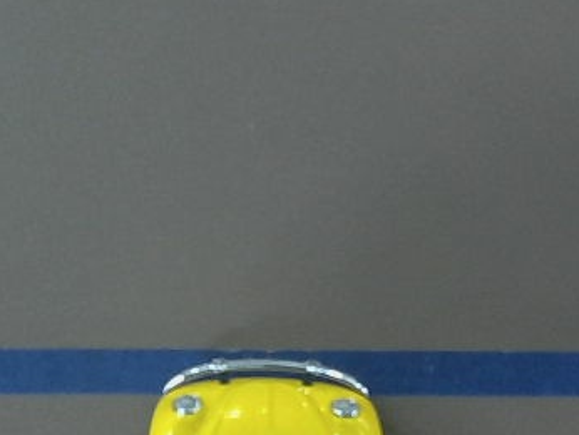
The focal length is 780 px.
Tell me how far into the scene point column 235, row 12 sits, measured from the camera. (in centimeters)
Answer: 17.9 cm.
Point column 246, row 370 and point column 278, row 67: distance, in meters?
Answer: 0.068 m.
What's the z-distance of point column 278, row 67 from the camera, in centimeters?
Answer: 17.9 cm.
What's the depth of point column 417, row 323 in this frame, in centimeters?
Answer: 17.4 cm.
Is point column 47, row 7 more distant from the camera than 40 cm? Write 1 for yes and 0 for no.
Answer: 0
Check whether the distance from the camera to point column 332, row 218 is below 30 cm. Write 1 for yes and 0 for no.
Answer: 1
